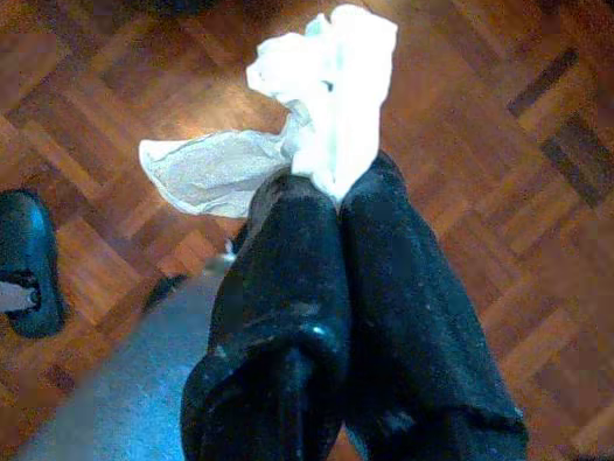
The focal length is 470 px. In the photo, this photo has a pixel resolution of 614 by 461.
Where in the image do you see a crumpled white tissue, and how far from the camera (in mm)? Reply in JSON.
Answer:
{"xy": [306, 110], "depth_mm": 78}

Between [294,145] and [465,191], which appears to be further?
[465,191]

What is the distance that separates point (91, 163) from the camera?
0.629 meters

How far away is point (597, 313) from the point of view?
0.700m

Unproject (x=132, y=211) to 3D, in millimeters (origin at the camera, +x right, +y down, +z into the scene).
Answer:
(-235, -24, 638)

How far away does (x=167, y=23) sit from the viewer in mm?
609

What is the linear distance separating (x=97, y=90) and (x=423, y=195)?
1.503 ft

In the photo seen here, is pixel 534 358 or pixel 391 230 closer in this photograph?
pixel 391 230

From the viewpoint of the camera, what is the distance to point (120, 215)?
63.8cm

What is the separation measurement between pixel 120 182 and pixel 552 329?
2.166ft

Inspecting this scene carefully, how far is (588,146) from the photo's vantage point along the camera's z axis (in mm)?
664

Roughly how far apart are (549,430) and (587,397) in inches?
3.08

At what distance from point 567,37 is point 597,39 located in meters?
0.043

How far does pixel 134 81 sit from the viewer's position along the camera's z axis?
0.618 metres

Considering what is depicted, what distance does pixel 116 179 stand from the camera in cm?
63.2

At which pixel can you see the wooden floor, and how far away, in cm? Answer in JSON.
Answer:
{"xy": [552, 100], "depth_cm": 65.0}

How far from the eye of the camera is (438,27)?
0.628m

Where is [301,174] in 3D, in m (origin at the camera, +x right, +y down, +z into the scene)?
(-0.001, -0.009, 0.075)

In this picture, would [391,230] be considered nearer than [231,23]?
Yes
